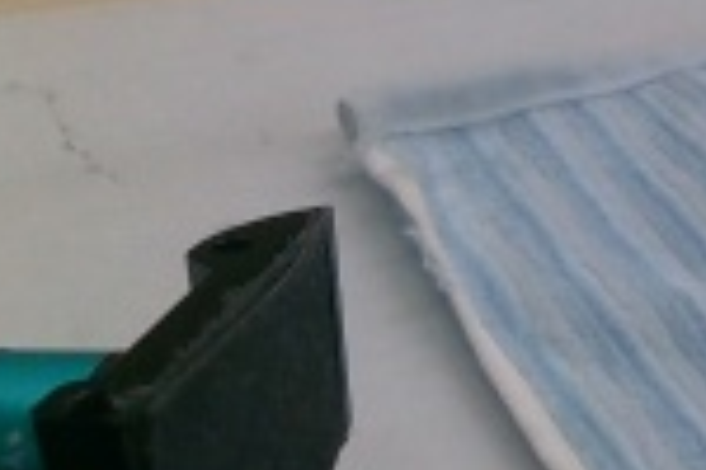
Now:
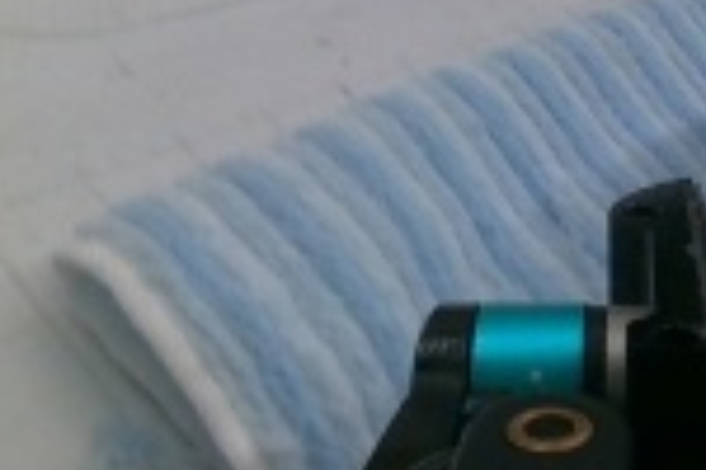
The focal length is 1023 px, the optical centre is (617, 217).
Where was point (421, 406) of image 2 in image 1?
on the gripper
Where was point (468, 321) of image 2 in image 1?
on the gripper
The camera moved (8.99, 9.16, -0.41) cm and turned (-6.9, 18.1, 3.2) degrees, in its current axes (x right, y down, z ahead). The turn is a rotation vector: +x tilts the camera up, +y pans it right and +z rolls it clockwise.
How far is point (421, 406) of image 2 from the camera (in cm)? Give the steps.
In image 1: it moves with the camera, so can't triangulate
Depth ≈ 8.0 cm
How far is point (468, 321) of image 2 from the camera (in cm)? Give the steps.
In image 1: it moves with the camera, so can't triangulate
Depth ≈ 8.7 cm
